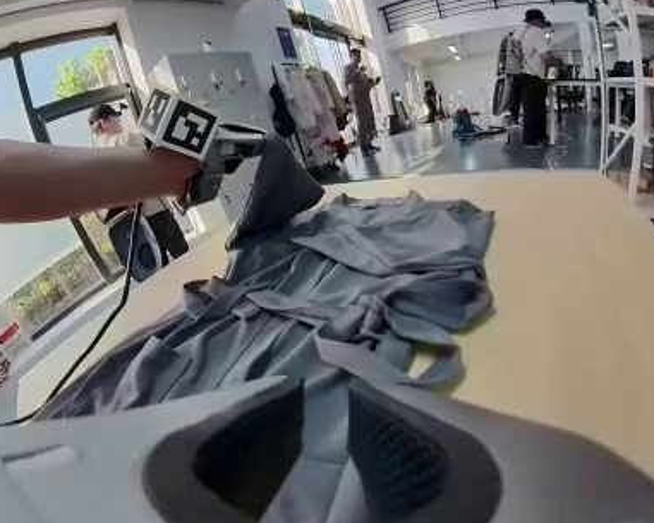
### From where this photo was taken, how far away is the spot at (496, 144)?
2.82 metres

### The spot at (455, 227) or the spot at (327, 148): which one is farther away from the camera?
The spot at (327, 148)

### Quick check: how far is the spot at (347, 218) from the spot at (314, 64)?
4.72 metres

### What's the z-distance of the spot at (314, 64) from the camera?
3.85 metres

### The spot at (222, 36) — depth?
2.12 metres

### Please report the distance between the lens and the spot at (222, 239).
0.70 metres

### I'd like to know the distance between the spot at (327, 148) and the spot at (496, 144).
2.26 metres

